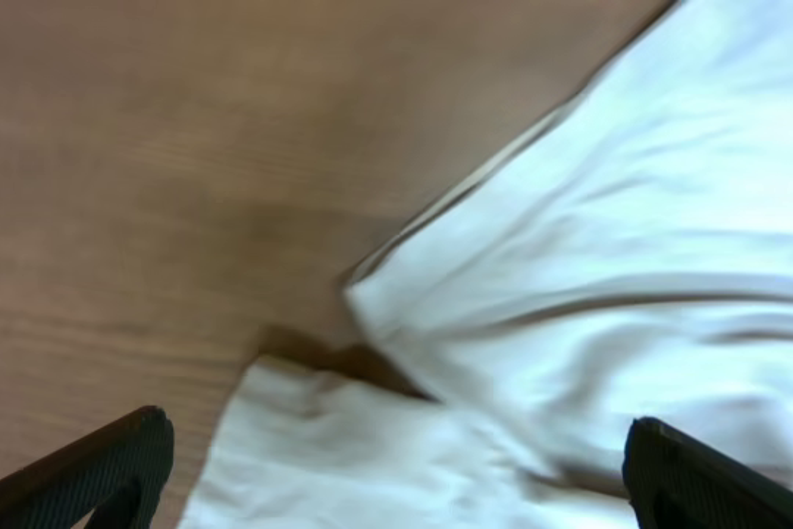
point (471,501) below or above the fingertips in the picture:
below
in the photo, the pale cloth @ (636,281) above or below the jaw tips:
above
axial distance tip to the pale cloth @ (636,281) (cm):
13.4
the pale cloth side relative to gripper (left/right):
right
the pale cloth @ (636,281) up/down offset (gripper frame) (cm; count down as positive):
3.6
